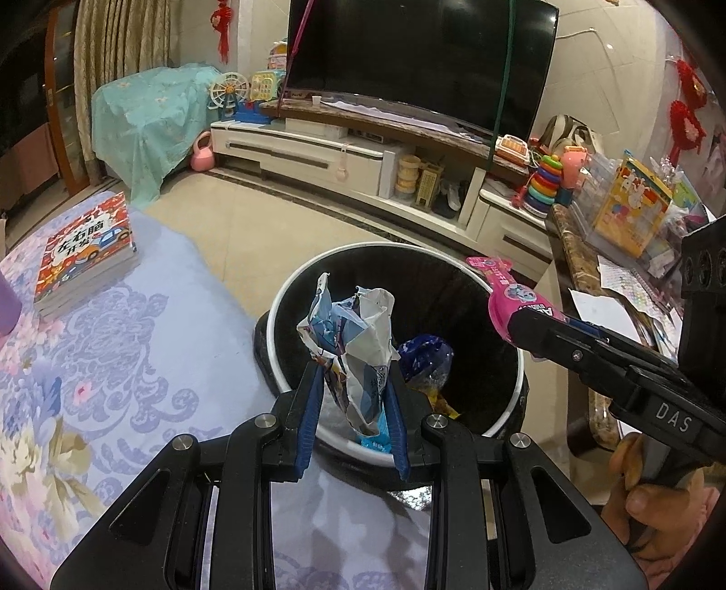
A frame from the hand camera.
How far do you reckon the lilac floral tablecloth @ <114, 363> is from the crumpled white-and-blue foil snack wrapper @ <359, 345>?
0.222 meters

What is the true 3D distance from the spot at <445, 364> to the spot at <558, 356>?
0.140 meters

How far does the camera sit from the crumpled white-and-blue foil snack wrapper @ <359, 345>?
0.103 meters

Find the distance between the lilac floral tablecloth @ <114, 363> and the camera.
0.174 meters

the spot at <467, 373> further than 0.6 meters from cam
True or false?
false

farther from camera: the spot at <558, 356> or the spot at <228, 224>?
the spot at <228, 224>

